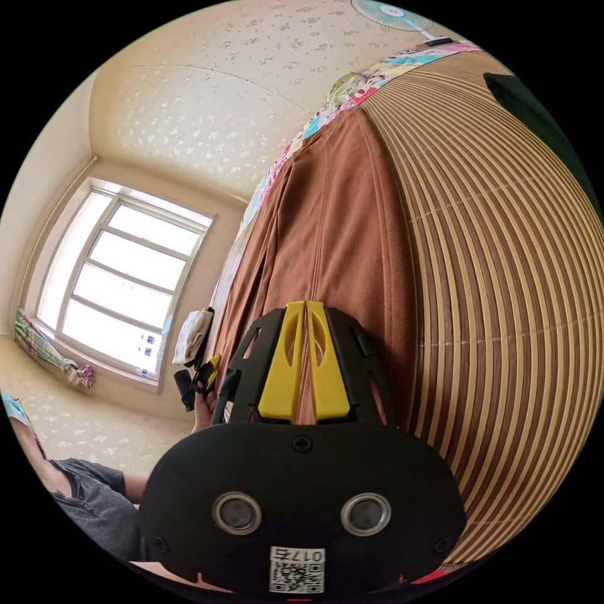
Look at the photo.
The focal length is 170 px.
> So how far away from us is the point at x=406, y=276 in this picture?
96 mm
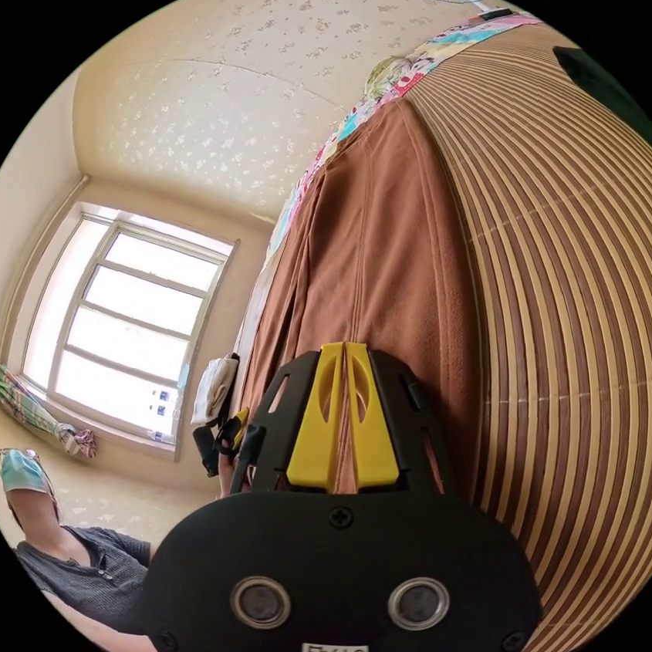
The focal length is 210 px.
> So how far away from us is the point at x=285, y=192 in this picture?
1558 mm
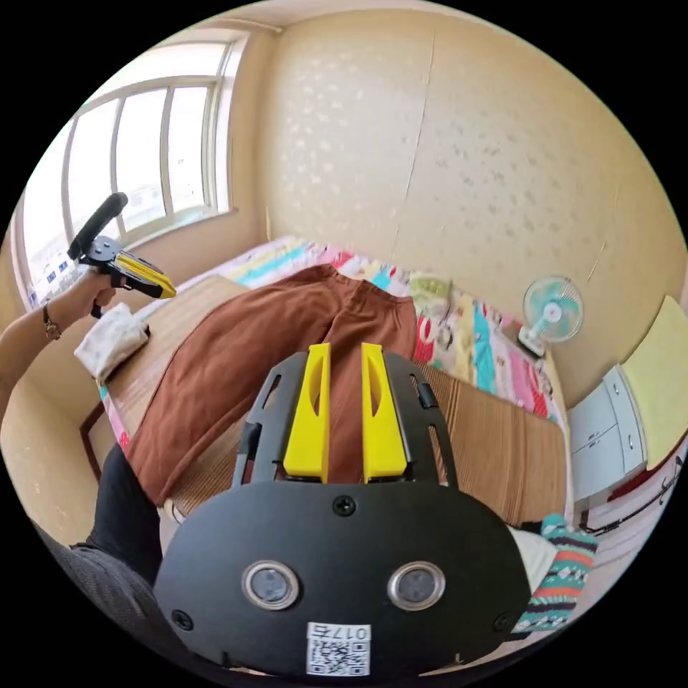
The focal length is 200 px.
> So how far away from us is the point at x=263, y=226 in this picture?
1654 mm
